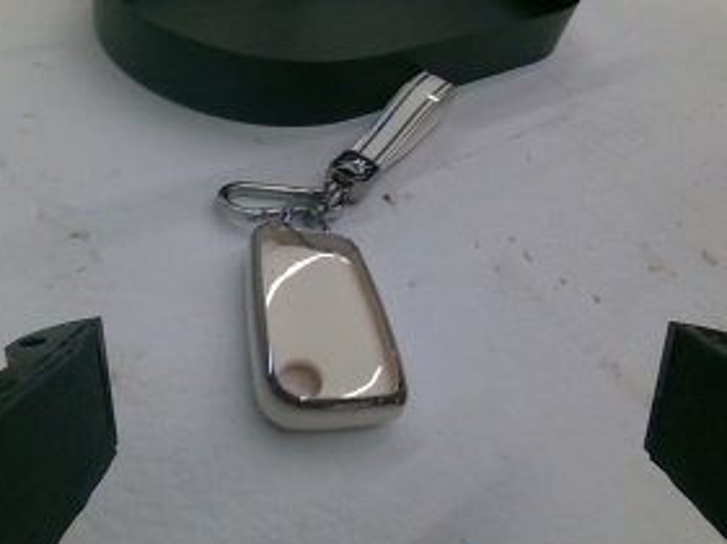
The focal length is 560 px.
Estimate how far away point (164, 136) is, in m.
0.221
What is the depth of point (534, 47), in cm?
31.8
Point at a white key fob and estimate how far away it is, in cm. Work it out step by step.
Pixel: (324, 356)
Endpoints: (249, 330), (386, 320)
Span in the image = sqrt((386 - 249)^2 + (330 - 320)^2) = 137 px
Actual span: about 4.1 cm
Distance = focal length * actual span / span in the image = 560 * 4.1 / 137 = 16.8 cm
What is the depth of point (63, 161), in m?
0.201
